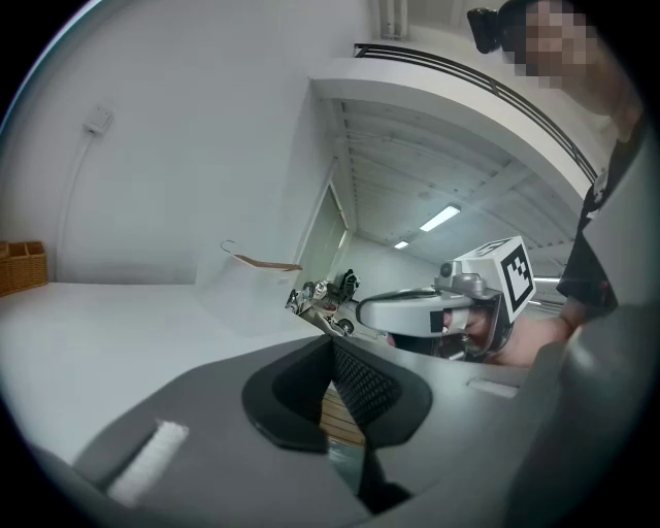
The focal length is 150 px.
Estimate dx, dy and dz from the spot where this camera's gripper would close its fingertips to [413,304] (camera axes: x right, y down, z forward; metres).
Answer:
(0.065, -0.016, 0.013)

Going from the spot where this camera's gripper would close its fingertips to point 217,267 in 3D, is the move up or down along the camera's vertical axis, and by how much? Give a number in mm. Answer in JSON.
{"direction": "up", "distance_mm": 33}

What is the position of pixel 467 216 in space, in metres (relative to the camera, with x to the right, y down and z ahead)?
(2.384, -0.791, 2.102)

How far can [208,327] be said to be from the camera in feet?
1.337

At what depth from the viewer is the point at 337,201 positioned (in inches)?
128.47

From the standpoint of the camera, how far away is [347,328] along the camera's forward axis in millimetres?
2786

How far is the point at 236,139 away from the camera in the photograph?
64.6 centimetres

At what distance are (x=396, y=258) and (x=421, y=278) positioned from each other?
1.074 m

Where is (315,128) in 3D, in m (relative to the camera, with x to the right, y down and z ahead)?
(-0.139, -1.316, 1.251)

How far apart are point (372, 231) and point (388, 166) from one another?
3.345 m

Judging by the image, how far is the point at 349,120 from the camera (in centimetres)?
142.1

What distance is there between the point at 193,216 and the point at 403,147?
2.163 meters

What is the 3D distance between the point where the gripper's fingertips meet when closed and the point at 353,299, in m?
5.256

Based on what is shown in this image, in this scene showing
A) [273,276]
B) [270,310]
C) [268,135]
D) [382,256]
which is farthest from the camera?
[382,256]

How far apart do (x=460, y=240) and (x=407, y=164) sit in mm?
2565

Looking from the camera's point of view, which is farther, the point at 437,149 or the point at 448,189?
the point at 448,189

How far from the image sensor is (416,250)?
15.127 feet

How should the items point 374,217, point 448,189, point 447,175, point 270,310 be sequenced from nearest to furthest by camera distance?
point 270,310, point 447,175, point 448,189, point 374,217

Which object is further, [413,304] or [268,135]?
[268,135]

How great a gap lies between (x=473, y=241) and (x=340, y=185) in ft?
10.535

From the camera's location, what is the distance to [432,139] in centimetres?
121.9

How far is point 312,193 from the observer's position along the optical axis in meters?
1.840

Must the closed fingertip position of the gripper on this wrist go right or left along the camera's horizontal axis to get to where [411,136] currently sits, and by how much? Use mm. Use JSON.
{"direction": "right", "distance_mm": 902}

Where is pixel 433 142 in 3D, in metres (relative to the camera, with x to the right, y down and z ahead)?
(1.131, -1.293, 1.250)

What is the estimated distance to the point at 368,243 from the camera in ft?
17.340

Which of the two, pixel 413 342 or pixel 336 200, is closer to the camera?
pixel 413 342

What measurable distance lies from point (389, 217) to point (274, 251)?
322.8 cm
